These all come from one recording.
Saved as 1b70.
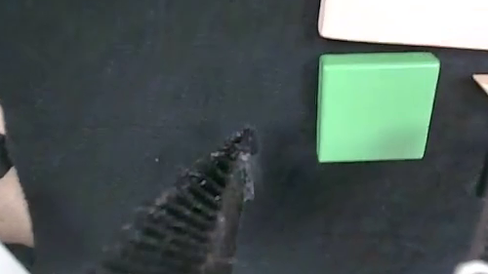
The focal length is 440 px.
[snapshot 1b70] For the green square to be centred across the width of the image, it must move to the left.
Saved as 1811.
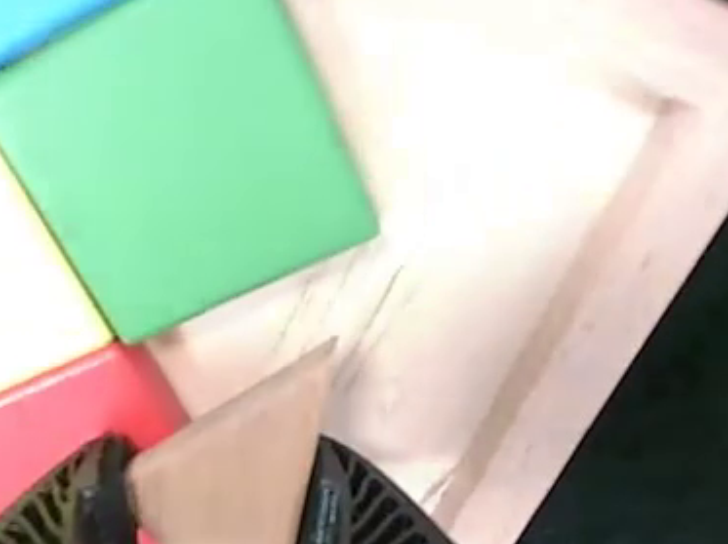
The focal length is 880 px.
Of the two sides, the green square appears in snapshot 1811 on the left.
